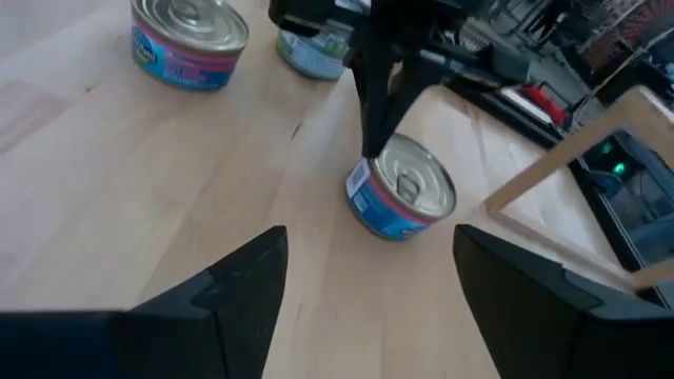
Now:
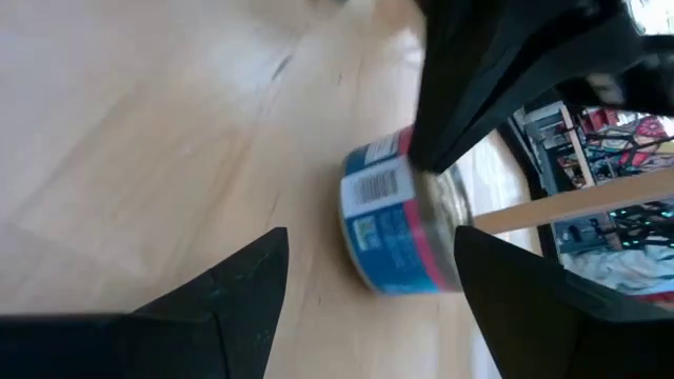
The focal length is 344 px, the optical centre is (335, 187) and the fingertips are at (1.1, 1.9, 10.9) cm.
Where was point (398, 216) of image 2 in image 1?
[369, 188]
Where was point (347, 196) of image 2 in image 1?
[348, 187]
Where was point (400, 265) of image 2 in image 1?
[381, 214]
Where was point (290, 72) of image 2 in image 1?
[301, 133]
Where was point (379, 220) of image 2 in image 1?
[363, 193]
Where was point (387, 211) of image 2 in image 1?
[363, 187]
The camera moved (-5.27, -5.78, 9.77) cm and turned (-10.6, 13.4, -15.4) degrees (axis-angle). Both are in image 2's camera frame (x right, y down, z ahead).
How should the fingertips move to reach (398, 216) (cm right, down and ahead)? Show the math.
Match in image 1: (369, 188)
Lens distortion: small
Without the rotation = (369, 188) rotated by (10.6, -13.4, 15.4) degrees = (296, 122)
Disparity in x = 296 - 398 = -102 px
Pixels from centre = 296 - 335 = -39 px
Depth = (focal length * move right - pixels from centre * move ahead) / disparity = (344 * (-5.27) - (-39) * 9.77) / (-102) = (-1812.88 - (-381.03)) / (-102) = -1431.85 / (-102) = 14.0 cm
Right of the camera = (x - centre x) * depth / focal length = (398 - 335) * 14.0 / 344 = 2.6 cm
Down from the camera = (y - centre y) * depth / focal length = (216 - 187) * 14.0 / 344 = 1.2 cm
Offset = (right, down, depth) - fingertips = (2.6, 1.2, 14.0) - (1.1, 1.9, 10.9) = (1.5, -0.7, 3.1) cm
If I closed now, would that point be between the fingertips? no
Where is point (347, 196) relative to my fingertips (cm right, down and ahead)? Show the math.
Match in image 1: (348, 187)
Lens distortion: small
Without the rotation = (348, 187) rotated by (10.6, -13.4, 15.4) degrees = (275, 115)
Disparity in y = 115 - 196 = -81 px
Pixels from centre = 115 - 187 = -72 px
Depth = (focal length * move down - pixels from centre * move ahead) / disparity = (344 * (-5.78) - (-72) * 9.77) / (-81) = (-1988.32 - (-703.44)) / (-81) = -1284.88 / (-81) = 15.9 cm
Right of the camera = (x - centre x) * depth / focal length = (347 - 335) * 15.9 / 344 = 0.6 cm
Down from the camera = (y - centre y) * depth / focal length = (196 - 187) * 15.9 / 344 = 0.4 cm
Offset = (right, down, depth) - fingertips = (0.6, 0.4, 15.9) - (1.1, 1.9, 10.9) = (-0.5, -1.5, 5.0) cm
If I closed now, would that point be between the fingertips? no
